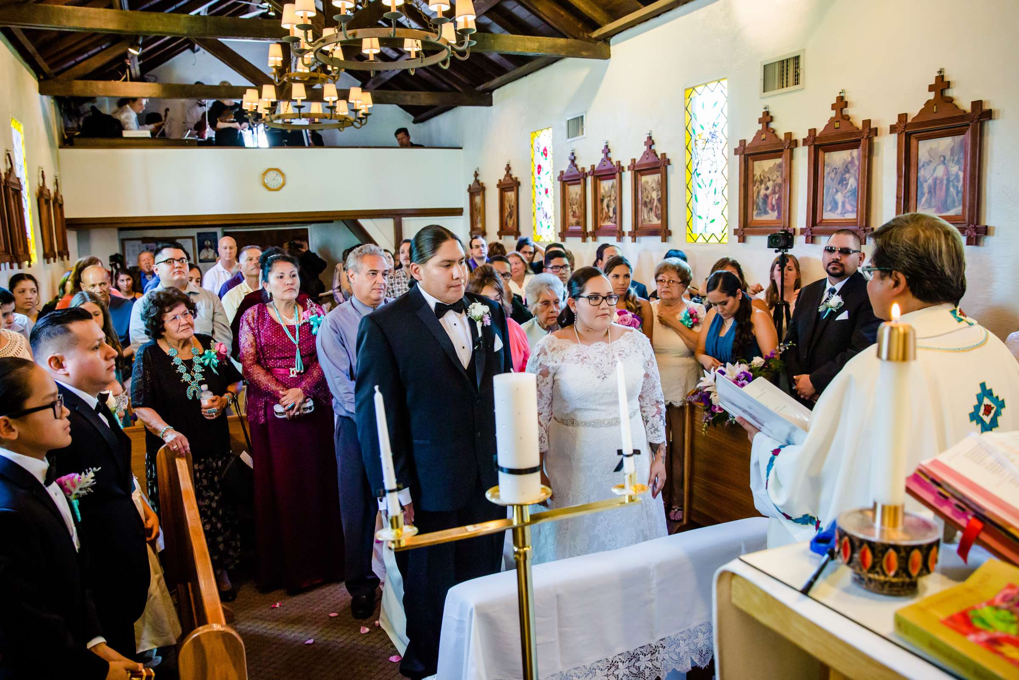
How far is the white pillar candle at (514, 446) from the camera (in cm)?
109.3
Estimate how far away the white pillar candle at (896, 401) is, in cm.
93.6
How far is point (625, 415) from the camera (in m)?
1.20
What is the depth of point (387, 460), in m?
1.05
